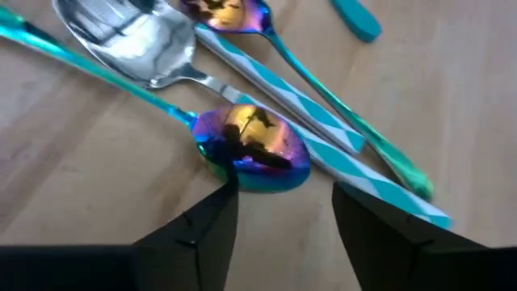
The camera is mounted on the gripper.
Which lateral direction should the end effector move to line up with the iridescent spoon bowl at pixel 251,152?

left

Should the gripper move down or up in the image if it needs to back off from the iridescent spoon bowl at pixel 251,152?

down

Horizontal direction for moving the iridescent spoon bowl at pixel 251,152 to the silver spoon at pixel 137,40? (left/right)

left

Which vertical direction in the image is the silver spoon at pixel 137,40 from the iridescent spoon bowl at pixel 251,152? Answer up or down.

up

